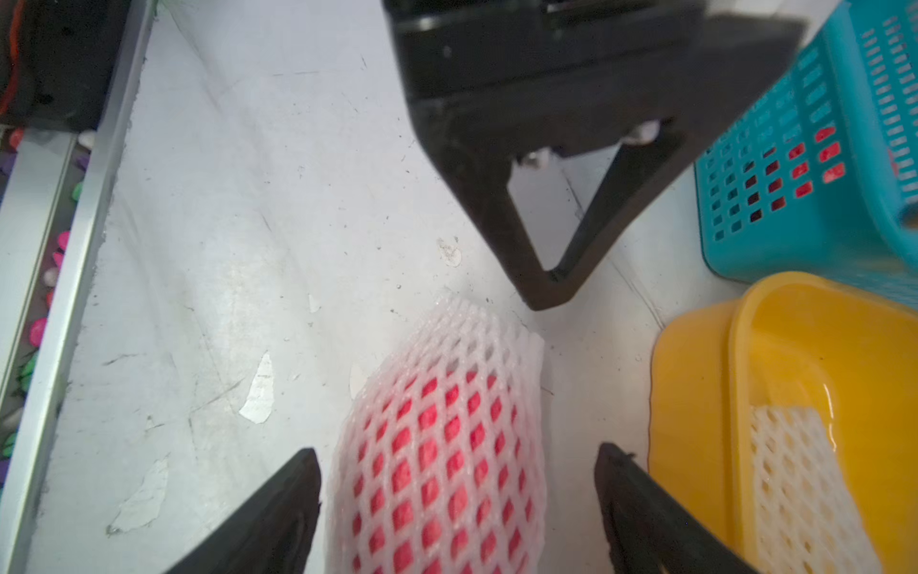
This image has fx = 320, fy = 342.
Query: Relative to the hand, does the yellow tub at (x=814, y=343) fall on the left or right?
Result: right
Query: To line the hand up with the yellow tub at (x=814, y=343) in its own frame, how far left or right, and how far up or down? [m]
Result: You'd move 0.236 metres right and 0.041 metres down.
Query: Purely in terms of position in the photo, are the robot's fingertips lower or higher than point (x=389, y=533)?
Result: In the photo, the robot's fingertips appear higher than point (x=389, y=533).
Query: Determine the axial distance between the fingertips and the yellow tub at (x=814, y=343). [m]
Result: The yellow tub at (x=814, y=343) is 0.111 metres ahead.
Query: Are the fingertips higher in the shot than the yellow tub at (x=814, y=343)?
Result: No.
